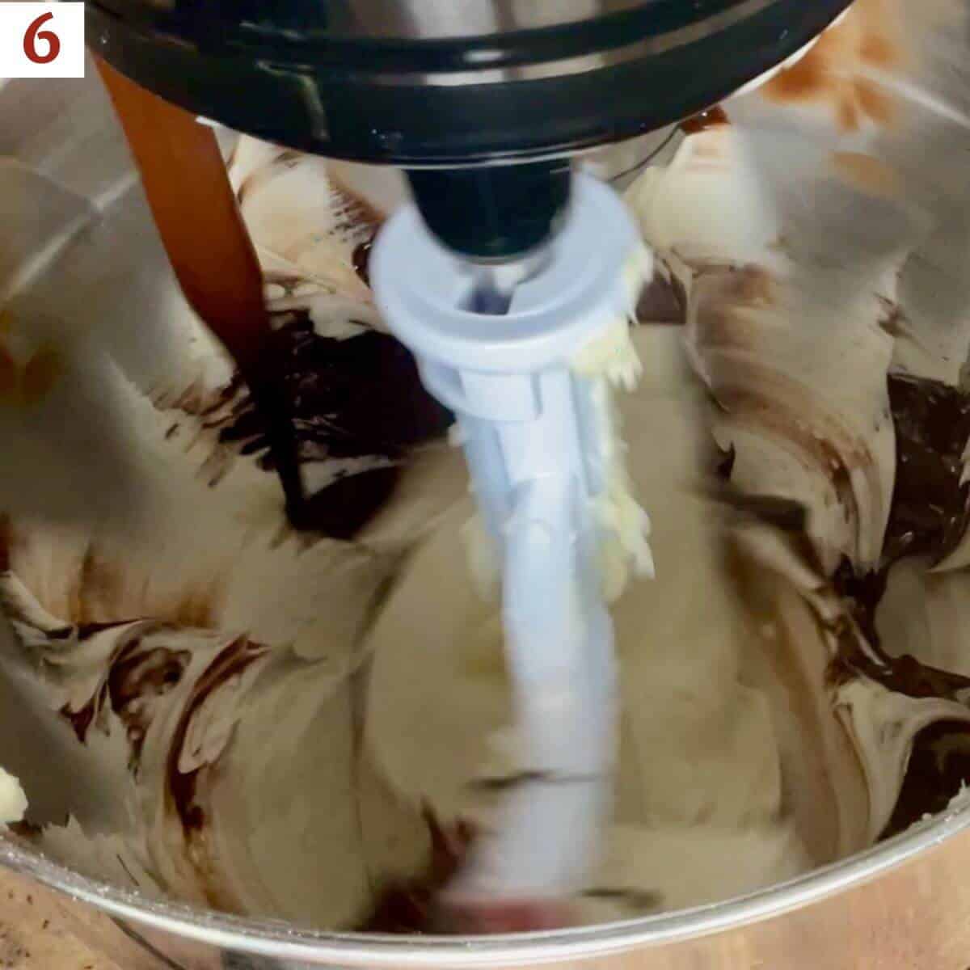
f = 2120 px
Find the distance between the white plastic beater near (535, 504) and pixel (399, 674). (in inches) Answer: 3.9 inches
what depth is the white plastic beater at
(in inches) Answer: 15.7 inches
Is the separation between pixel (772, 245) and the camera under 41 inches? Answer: Yes
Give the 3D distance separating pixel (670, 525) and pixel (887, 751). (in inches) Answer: 3.2 inches
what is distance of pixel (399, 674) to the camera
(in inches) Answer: 19.1 inches
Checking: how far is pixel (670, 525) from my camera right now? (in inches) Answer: 19.7 inches
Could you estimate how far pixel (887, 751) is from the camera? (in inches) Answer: 17.6 inches
